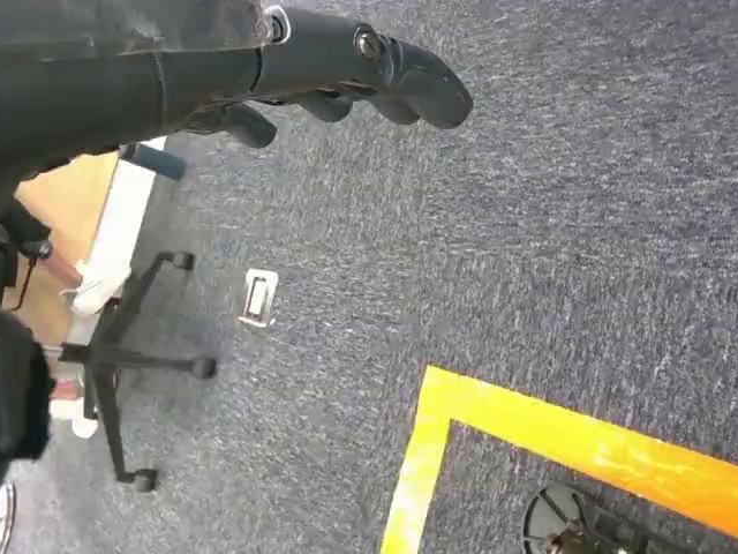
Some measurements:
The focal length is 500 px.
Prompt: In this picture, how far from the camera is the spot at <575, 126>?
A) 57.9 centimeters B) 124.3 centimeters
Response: A

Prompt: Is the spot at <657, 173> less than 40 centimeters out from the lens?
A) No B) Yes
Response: A

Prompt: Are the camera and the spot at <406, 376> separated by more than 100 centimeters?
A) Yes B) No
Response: B

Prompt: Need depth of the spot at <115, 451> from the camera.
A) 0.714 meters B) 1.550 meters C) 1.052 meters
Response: C

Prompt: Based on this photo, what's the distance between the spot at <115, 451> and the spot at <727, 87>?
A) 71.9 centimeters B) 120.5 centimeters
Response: B

